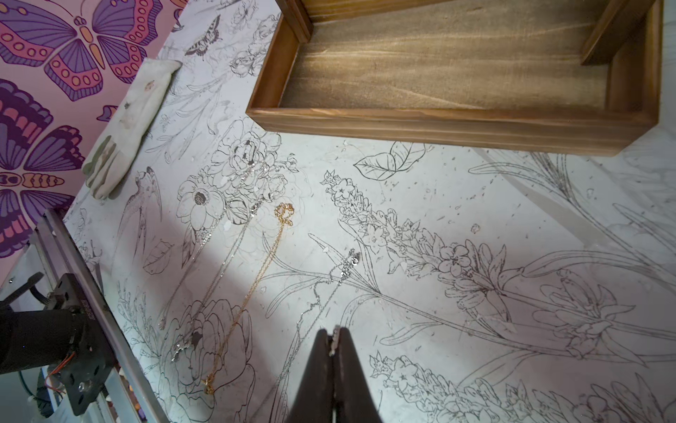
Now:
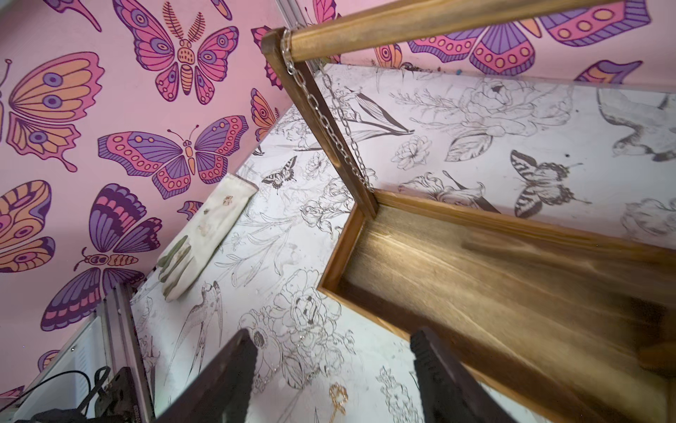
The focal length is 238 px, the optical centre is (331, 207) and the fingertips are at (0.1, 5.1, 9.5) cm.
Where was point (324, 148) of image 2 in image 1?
out of view
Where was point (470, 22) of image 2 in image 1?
out of view
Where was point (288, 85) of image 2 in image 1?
out of view
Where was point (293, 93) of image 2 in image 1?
out of view
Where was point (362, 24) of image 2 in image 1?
out of view
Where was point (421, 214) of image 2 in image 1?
[360, 15]
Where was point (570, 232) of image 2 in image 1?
out of view
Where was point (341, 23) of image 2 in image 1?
out of view
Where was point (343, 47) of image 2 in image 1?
out of view
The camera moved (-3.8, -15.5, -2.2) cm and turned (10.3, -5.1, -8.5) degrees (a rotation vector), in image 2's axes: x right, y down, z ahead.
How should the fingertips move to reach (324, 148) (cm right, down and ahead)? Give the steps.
Same point in image 1: out of view, so can't triangulate
Estimated depth ~ 24.1 cm
Right of the camera ~ -0.7 cm
Down from the camera ~ -5.6 cm
From the fingertips = (right, down, depth) - fingertips = (-0.7, -5.6, 24.1) - (0.1, 5.1, 9.5) = (-0.8, -10.7, 14.6) cm
Is that point where the fingertips would close? no
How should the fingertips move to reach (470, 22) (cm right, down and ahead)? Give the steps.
Same point in image 1: out of view, so can't triangulate
Estimated depth ~ 10.4 cm
Right of the camera ~ 6.1 cm
Down from the camera ~ -7.6 cm
From the fingertips = (right, down, depth) - fingertips = (6.1, -7.6, 10.4) - (0.1, 5.1, 9.5) = (6.0, -12.7, 0.9) cm
Is that point where the fingertips would close? no
